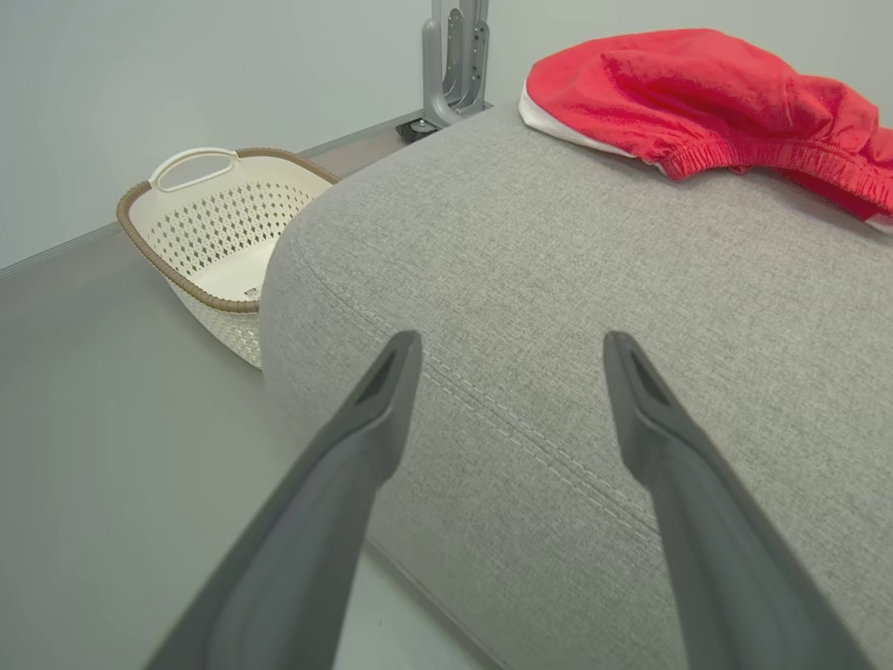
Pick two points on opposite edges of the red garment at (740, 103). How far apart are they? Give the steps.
Physical size ~ 7.9 cm
Opposite edges: (718, 166), (761, 49)
Size in pixels = sqrt((761 - 718)**2 + (166 - 49)**2) = 125 px
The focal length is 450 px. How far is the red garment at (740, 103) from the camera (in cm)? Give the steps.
Depth = focal length * physical size / size in pixels = 450 * 7.9 / 125 = 28.4 cm
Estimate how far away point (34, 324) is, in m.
0.510
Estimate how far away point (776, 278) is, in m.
0.230
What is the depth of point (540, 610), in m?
0.204
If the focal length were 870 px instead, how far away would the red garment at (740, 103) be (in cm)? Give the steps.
Depth = focal length * physical size / size in pixels = 870 * 7.9 / 125 = 55.0 cm
